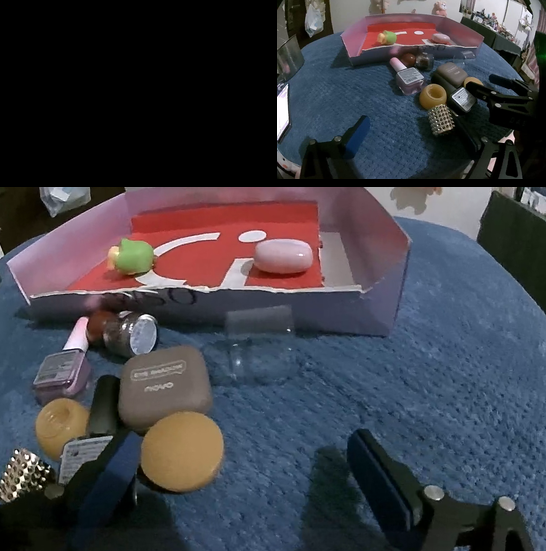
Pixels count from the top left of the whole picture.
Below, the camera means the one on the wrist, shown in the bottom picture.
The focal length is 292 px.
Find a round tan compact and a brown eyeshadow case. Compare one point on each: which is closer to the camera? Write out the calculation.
Round tan compact: at (182, 451), depth ~ 11.0 cm
Brown eyeshadow case: at (166, 387), depth ~ 14.0 cm
Comparison: 11.0 < 14.0
Closer: round tan compact
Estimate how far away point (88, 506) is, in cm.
6.6
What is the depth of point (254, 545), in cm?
9.7
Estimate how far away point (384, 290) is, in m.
0.150
